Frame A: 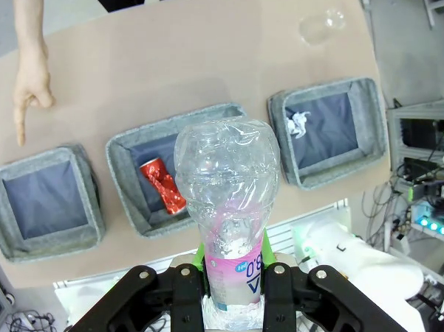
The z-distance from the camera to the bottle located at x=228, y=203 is 0.10m.
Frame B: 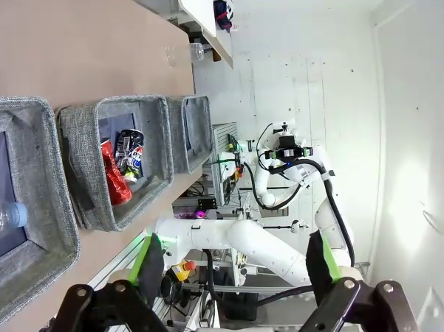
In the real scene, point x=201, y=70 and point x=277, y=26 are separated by 1.21m, point to point.
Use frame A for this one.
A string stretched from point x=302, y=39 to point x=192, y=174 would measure 0.64m.
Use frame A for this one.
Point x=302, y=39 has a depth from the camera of 0.61m.
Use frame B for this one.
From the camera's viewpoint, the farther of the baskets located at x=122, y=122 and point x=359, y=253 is point x=359, y=253.
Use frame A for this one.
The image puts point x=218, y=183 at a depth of 0.10m.
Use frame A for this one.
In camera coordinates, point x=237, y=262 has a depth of 0.11m.
